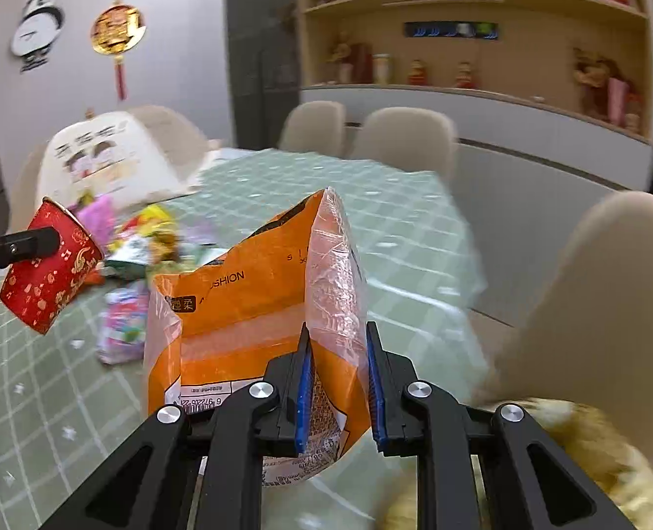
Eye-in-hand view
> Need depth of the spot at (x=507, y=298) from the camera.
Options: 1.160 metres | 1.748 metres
1.160 metres
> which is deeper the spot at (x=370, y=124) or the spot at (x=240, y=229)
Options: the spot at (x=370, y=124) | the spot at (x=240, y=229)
the spot at (x=370, y=124)
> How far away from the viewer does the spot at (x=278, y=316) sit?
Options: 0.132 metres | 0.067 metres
0.132 metres
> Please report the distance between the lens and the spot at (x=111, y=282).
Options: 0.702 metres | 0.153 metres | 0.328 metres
0.328 metres
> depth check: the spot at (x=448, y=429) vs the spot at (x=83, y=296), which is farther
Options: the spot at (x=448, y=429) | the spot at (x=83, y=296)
the spot at (x=83, y=296)
